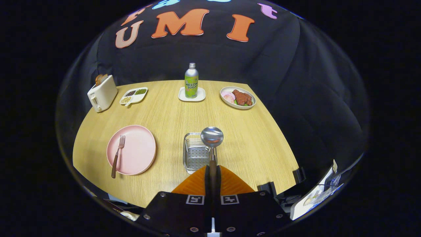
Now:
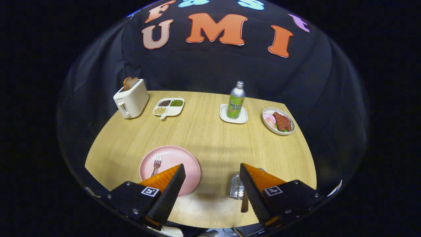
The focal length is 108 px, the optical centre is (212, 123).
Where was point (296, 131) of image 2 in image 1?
[258, 106]
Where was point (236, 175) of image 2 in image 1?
[191, 146]
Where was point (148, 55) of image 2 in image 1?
[118, 53]
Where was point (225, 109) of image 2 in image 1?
[184, 91]
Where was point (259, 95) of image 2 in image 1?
[221, 78]
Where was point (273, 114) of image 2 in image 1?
[233, 92]
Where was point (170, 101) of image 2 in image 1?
[135, 91]
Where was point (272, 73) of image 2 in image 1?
[232, 57]
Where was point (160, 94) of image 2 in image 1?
[127, 87]
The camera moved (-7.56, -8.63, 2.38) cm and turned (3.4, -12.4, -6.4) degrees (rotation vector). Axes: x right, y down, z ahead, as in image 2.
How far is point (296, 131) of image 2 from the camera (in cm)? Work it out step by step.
Same point in image 1: (258, 106)
Lens distortion: too large to triangulate
Depth by eye ≈ 44.9 cm
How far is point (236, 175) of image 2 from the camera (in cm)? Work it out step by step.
Same point in image 1: (191, 146)
Lens distortion: too large to triangulate
Depth by eye ≈ 27.1 cm
